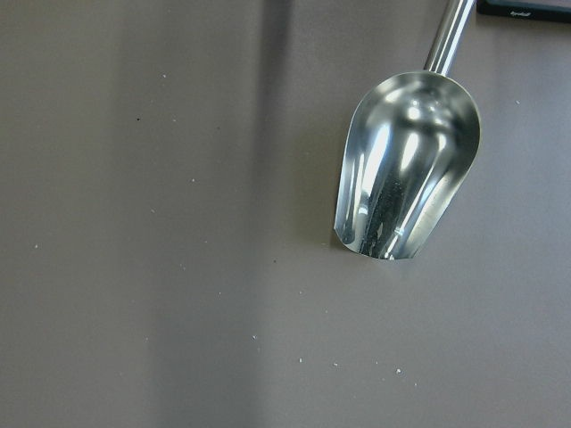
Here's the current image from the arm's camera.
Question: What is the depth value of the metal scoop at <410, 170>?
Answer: 32.1cm

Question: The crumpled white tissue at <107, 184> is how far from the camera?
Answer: This image doesn't seem to have a crumpled white tissue in it.

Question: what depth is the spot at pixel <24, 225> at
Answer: 34.8cm

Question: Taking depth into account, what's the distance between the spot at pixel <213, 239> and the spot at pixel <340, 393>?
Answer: 16.5cm

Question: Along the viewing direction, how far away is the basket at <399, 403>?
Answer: This photo doesn't show any basket.

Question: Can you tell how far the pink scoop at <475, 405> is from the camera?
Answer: The camera can't see the pink scoop from here.

